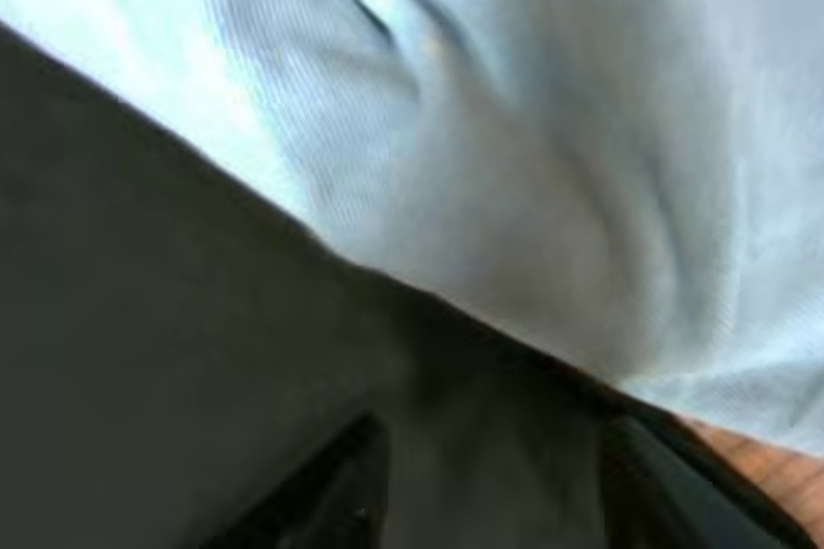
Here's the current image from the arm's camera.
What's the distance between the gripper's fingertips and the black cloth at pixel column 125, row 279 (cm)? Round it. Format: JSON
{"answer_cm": 8}

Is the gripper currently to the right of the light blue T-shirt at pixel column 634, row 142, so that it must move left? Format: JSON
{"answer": false}

